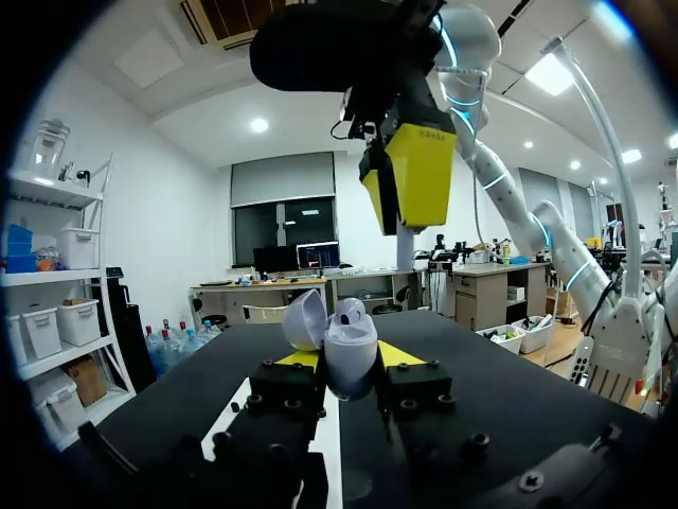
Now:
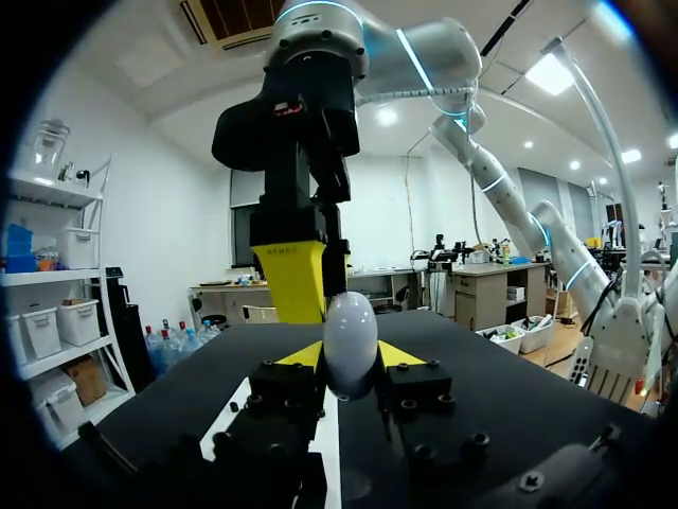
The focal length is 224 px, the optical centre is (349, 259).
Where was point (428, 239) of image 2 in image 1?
[428, 238]
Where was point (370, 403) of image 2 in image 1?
[370, 403]
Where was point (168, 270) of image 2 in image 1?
[169, 271]
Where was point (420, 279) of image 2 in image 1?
[420, 279]
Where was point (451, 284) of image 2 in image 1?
[452, 284]
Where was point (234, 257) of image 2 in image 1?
[235, 257]
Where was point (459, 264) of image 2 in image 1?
[459, 264]
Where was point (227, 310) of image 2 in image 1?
[227, 310]
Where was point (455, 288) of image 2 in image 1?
[455, 289]
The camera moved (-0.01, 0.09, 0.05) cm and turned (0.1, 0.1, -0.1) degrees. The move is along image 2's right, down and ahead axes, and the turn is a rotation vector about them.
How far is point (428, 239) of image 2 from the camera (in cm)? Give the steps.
Match in image 1: (428, 238)
Lens distortion: small
With the camera's turn undone = (428, 238) rotated by (-0.1, -0.1, 0.1) degrees = (428, 239)
Shift in x = 428 - 428 = 0 px, too small to triangulate
Depth by eye: about 303.9 cm
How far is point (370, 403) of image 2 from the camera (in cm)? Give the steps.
Match in image 1: (370, 403)
Lens distortion: too large to triangulate
Depth by eye: about 25.7 cm
